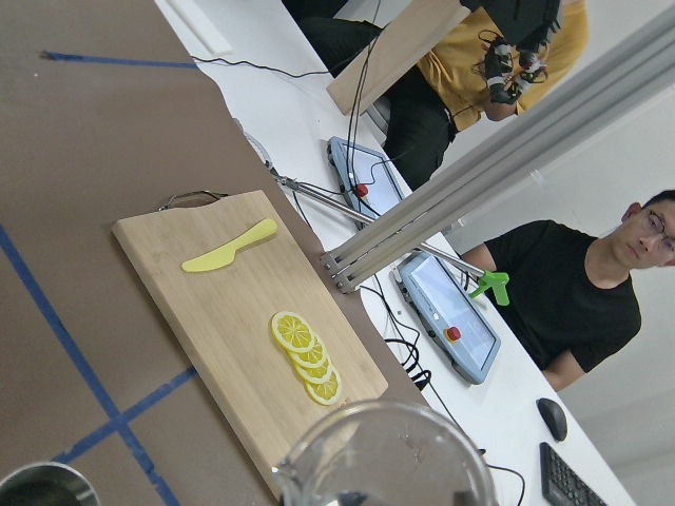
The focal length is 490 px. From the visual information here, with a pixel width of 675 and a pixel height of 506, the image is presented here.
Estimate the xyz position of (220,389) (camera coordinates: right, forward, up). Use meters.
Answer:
(-0.117, 0.484, -0.137)

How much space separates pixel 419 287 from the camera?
106.7cm

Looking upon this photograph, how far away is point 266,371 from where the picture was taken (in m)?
0.53

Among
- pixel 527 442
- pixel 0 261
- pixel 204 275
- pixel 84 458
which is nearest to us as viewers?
pixel 84 458

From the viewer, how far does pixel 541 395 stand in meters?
1.28

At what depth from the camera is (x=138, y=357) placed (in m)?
0.46

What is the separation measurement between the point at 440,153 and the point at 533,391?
2.475 ft

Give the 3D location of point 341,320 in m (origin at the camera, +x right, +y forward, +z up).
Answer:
(0.003, 0.666, -0.095)

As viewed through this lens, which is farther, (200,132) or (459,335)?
(459,335)

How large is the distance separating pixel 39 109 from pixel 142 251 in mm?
198

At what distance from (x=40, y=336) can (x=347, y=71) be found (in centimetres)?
107.7

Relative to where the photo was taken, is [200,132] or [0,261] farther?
[200,132]

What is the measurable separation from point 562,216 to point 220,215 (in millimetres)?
2162

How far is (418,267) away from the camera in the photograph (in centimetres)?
110.9

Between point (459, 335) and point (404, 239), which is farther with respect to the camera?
point (459, 335)

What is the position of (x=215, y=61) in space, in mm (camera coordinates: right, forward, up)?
(-256, 1016, 396)

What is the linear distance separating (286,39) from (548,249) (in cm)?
96.7

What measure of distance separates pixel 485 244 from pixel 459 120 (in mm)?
446

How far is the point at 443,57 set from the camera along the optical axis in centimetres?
157.2

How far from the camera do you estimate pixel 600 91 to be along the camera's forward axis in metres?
0.51

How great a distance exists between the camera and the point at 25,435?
36.4cm

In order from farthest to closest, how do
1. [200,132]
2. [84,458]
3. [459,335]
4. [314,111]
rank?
[314,111], [459,335], [200,132], [84,458]

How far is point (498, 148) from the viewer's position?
56.7 centimetres
